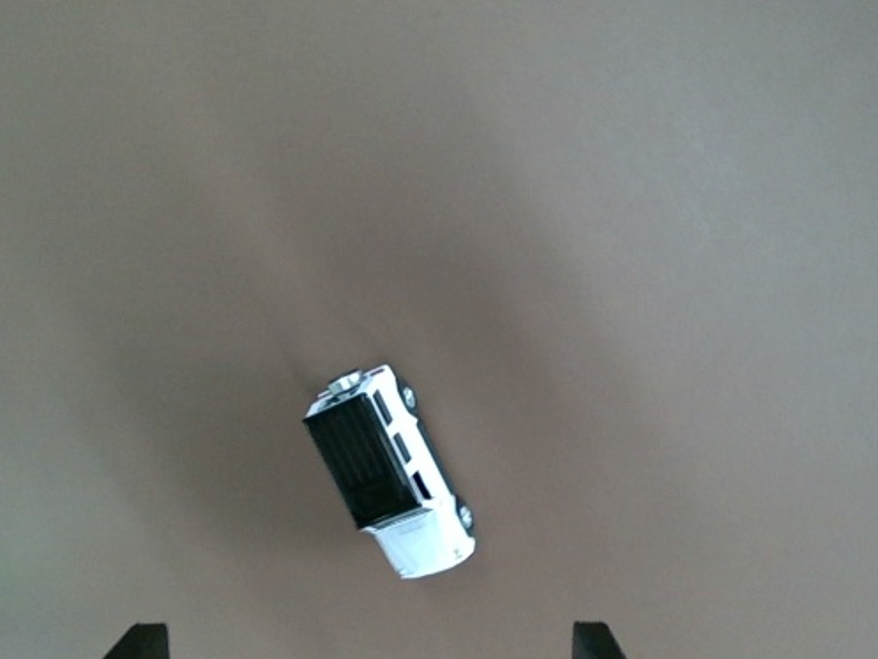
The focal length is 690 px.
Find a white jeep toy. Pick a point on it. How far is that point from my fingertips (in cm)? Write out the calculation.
Where the fingertips would meet: pixel (372, 635), depth ≈ 16.4 cm
White jeep toy: pixel (364, 426), depth ≈ 36.8 cm
Ahead = object depth − fingertip depth = 36.8 − 16.4 = 20.4 cm
Right of the fingertips ≈ -1.7 cm
Down from the fingertips ≈ -3.6 cm
Total distance = √(ahead² + right² + down²) = √(20.4² + (-1.7)² + (-3.6)²) = 20.8 cm
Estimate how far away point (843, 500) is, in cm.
36.5
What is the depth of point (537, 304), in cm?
38.1
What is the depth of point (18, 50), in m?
0.421
